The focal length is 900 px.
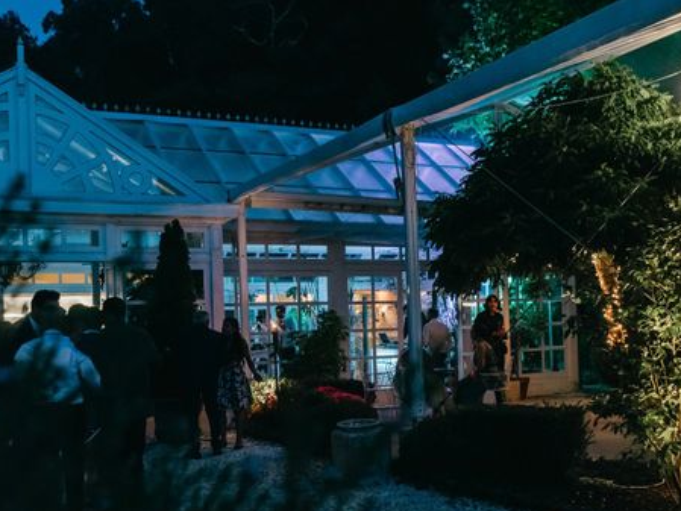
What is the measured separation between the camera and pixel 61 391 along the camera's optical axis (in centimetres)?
167

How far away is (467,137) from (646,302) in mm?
12472

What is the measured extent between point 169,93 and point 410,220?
2124 cm

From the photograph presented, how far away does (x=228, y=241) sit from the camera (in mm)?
14393

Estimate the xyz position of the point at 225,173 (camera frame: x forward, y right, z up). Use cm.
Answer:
(1475, -190, 135)

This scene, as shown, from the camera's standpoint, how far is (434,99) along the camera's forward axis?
313 inches

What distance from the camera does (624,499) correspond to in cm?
655

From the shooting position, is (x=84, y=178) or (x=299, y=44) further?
(x=299, y=44)

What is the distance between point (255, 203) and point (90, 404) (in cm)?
1082

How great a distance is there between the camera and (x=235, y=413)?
378 inches

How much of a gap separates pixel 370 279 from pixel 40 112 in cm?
671

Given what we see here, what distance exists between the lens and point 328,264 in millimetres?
15206

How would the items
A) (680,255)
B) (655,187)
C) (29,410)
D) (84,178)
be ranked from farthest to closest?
(84,178), (655,187), (680,255), (29,410)

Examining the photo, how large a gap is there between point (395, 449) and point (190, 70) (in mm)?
22463

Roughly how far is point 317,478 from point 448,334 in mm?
9714

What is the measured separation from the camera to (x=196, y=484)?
5.87 feet

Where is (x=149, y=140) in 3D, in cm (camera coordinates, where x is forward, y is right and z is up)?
(1481, -317, 191)

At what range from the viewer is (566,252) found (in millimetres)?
7315

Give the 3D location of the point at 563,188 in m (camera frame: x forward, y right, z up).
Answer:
(7.30, 1.78, 0.53)

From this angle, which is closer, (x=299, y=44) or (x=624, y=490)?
(x=624, y=490)

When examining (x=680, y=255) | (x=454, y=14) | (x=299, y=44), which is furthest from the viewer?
(x=299, y=44)

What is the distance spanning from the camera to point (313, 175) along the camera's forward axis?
14804 mm

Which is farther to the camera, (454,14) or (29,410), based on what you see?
(454,14)
